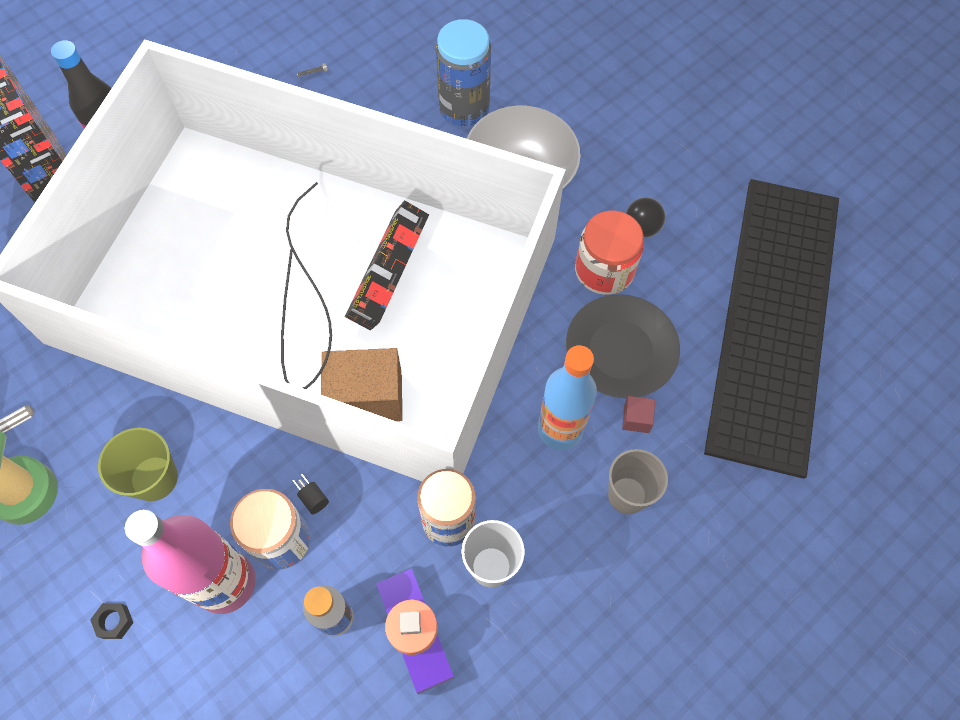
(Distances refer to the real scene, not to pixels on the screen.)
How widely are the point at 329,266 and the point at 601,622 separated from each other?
1.982 feet

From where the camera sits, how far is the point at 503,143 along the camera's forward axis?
134.8cm

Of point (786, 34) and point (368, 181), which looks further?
point (786, 34)

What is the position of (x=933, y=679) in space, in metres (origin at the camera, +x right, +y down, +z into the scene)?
(0.535, 0.377, 1.061)

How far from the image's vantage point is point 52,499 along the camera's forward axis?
3.700 feet

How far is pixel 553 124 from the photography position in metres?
1.326

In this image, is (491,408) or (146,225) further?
(146,225)

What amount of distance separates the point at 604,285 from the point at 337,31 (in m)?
0.622

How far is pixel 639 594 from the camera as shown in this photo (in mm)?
1098

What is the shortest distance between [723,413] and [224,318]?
68.4cm

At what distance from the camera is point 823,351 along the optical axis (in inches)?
48.38

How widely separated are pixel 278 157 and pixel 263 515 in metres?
0.581

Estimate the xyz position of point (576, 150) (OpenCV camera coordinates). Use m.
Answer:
(0.139, -0.302, 1.299)

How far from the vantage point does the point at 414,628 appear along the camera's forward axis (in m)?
1.002

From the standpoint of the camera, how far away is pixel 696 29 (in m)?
1.454

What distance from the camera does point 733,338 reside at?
3.992 ft

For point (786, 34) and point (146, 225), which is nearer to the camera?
point (146, 225)
